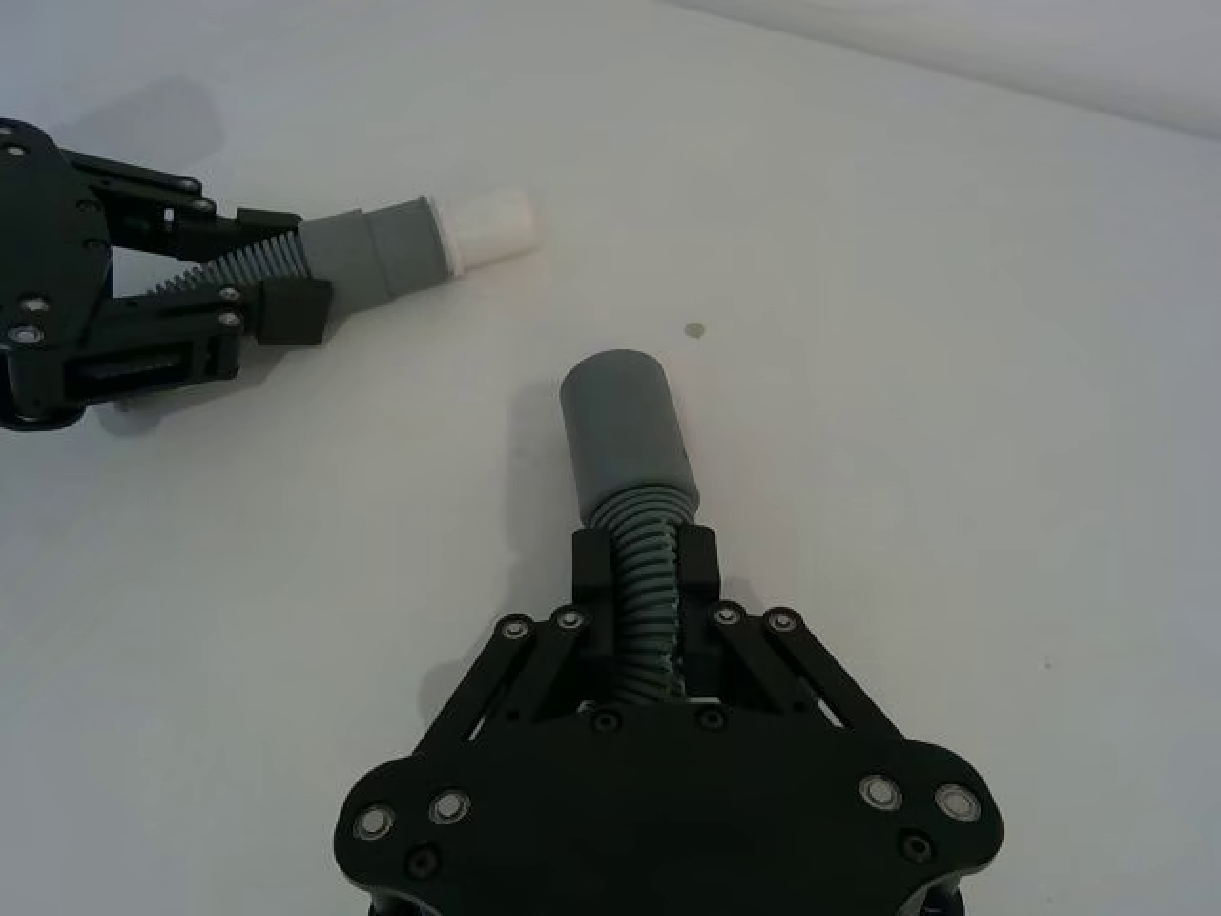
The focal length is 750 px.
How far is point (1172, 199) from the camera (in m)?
0.22
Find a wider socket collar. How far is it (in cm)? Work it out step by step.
Pixel: (626, 432)
Endpoints: (570, 447), (680, 426)
Apparent span = sqrt((680 - 570)^2 + (447 - 426)^2) = 112 px
Physical span: about 2.7 cm
Distance from the camera = focal length * physical span / apparent span = 750 * 2.7 / 112 = 18.1 cm
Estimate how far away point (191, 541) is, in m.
0.17
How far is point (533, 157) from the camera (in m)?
0.23
